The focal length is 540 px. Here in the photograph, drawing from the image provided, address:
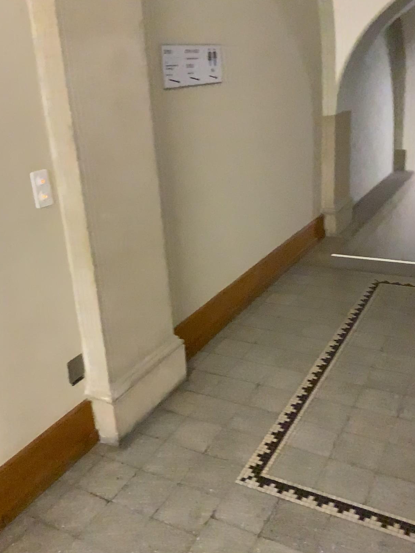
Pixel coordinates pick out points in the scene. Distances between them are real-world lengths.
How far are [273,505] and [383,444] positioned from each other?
1.97 ft

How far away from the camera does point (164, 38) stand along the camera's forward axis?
8.90 feet

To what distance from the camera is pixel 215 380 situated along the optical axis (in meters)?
2.99

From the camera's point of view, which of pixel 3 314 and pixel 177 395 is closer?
pixel 3 314

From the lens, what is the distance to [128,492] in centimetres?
223

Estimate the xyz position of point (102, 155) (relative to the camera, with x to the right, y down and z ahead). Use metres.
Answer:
(-0.43, -0.50, 2.23)

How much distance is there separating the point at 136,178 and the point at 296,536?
5.20 feet

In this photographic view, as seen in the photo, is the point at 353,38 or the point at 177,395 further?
the point at 353,38

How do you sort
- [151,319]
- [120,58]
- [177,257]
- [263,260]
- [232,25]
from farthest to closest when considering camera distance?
[263,260], [232,25], [177,257], [151,319], [120,58]

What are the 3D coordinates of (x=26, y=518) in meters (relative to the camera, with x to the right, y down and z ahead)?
(-0.70, 0.93, 2.13)

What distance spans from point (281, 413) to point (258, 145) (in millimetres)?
2008

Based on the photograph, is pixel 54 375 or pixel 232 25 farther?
pixel 232 25

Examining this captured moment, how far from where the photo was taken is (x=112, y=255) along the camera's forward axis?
7.80 feet

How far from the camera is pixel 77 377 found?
2440 mm

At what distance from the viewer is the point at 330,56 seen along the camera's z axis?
15.3 ft

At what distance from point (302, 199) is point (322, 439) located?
271cm

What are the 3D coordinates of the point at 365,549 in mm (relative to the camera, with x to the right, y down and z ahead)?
(543, 933, 1907)

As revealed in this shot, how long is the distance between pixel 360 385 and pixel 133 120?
1.74 metres

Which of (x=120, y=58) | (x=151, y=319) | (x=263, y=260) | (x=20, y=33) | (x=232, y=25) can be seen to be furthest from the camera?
(x=263, y=260)

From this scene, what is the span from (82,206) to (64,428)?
0.98 metres

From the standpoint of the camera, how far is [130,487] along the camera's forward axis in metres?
2.26

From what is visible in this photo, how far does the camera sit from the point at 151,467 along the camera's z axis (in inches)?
93.1

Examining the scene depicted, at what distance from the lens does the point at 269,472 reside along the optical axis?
7.48 feet
